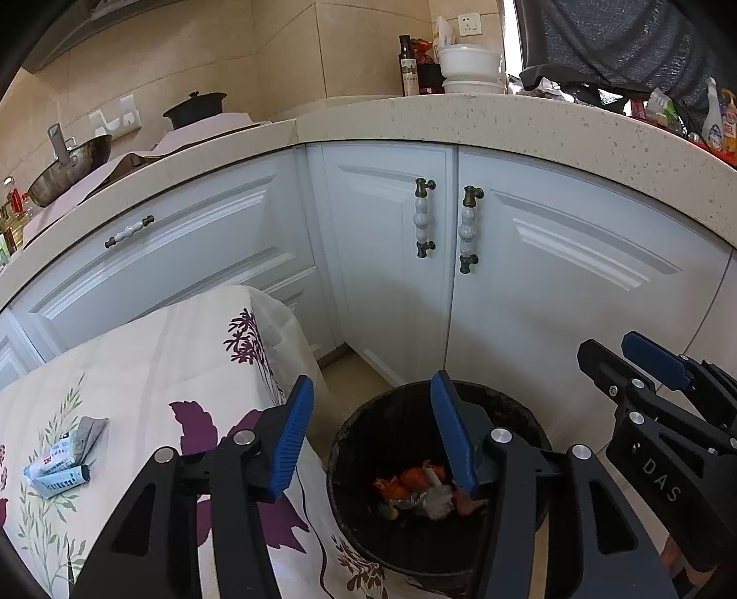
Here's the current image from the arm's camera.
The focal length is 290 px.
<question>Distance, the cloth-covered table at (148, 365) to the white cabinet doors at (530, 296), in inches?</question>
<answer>About 17.0 inches</answer>
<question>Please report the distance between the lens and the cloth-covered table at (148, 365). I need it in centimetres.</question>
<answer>About 20.9 centimetres</answer>
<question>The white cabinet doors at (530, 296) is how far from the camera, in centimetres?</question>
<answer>About 31.4 centimetres</answer>
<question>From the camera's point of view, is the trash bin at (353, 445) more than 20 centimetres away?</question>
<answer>Yes</answer>
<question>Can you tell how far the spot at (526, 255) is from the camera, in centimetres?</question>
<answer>About 29.7 centimetres</answer>
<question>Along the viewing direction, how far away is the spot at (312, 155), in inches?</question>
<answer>About 22.4 inches</answer>
